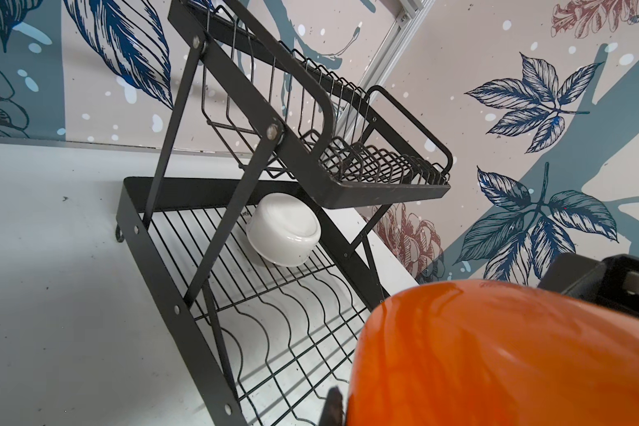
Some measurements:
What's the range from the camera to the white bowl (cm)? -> 38.6 centimetres.
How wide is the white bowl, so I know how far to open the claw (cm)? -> 9.9 centimetres.
